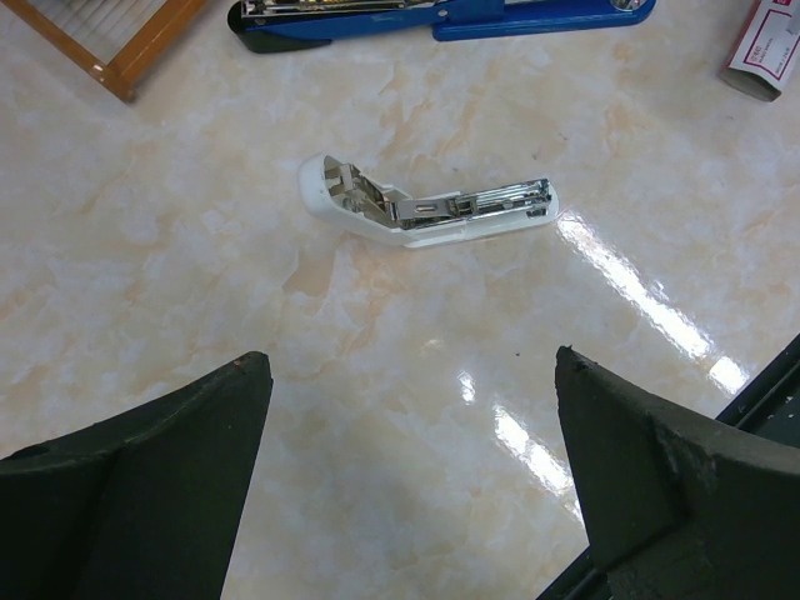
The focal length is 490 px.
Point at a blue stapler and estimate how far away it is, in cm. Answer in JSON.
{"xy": [270, 25], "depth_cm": 32.4}
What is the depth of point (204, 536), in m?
0.104
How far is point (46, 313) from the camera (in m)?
0.334
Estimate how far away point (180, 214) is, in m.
0.337
